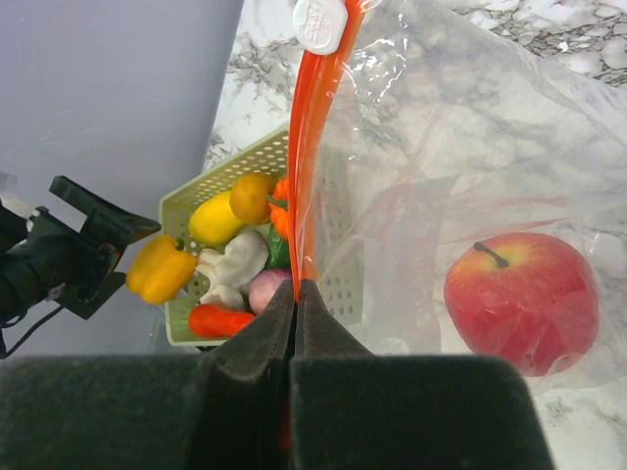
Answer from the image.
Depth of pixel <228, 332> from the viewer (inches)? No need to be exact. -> Approximately 17 in
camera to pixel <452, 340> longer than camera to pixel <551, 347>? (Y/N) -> Y
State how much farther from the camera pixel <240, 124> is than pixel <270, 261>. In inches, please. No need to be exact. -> Approximately 5 in
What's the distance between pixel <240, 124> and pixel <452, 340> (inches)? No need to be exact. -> Approximately 16 in
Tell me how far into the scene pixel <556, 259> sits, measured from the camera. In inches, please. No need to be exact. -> Approximately 9 in
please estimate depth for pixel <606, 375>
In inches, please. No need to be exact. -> Approximately 11 in
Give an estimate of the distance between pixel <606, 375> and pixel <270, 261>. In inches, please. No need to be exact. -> Approximately 13 in
